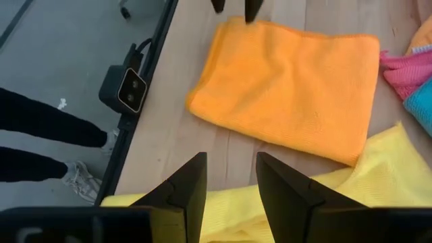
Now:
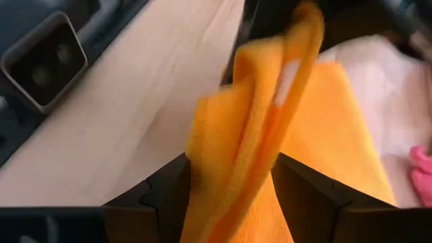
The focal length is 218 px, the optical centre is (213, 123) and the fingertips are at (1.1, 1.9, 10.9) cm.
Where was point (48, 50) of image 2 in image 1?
[129, 85]
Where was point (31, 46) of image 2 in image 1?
[121, 85]
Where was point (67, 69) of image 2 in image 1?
[139, 90]
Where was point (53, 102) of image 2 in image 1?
[140, 106]
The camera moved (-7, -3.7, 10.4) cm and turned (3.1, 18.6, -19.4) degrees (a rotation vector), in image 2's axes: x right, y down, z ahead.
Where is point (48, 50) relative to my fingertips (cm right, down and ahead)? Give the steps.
Match in image 1: (129, 85)
Lens distortion: small
With the camera's turn undone = (129, 85) rotated by (-3.1, -18.6, 19.4) degrees = (56, 47)
Disparity in x = 56 - 48 = 8 px, too small to triangulate
Depth by eye: about 11.1 cm
Right of the camera = (x - centre x) * depth / focal length = (48 - 213) * 11.1 / 218 = -8.4 cm
Down from the camera = (y - centre y) * depth / focal length = (50 - 123) * 11.1 / 218 = -3.7 cm
From the fingertips = (right, down, depth) - fingertips = (-8.4, -3.7, 11.1) - (1.1, 1.9, 10.9) = (-9.5, -5.6, 0.2) cm
If I closed now, would that point be between the fingertips? no
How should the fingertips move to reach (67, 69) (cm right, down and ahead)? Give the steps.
Match in image 1: (139, 90)
Lens distortion: small, but the shift is too small to rely on once the turn is undone
Depth by eye: about 12.8 cm
Right of the camera = (x - centre x) * depth / focal length = (67 - 213) * 12.8 / 218 = -8.6 cm
Down from the camera = (y - centre y) * depth / focal length = (69 - 123) * 12.8 / 218 = -3.2 cm
From the fingertips = (right, down, depth) - fingertips = (-8.6, -3.2, 12.8) - (1.1, 1.9, 10.9) = (-9.7, -5.1, 1.9) cm
If I closed now, would that point be between the fingertips? no
